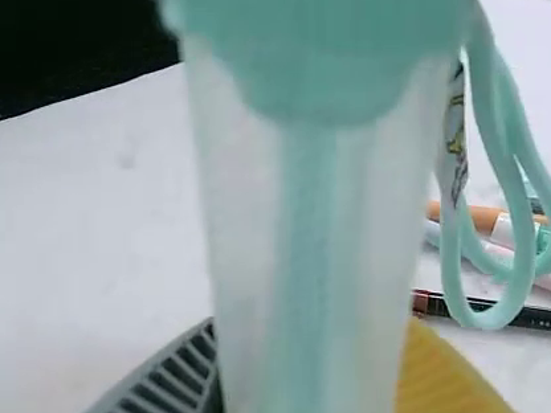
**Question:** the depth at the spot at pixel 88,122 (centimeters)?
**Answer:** 42.7 cm

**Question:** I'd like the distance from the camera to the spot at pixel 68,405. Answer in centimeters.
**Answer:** 26.2 cm

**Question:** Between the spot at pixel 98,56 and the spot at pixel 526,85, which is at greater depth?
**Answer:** The spot at pixel 98,56

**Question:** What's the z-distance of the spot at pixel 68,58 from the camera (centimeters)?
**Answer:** 62.5 cm

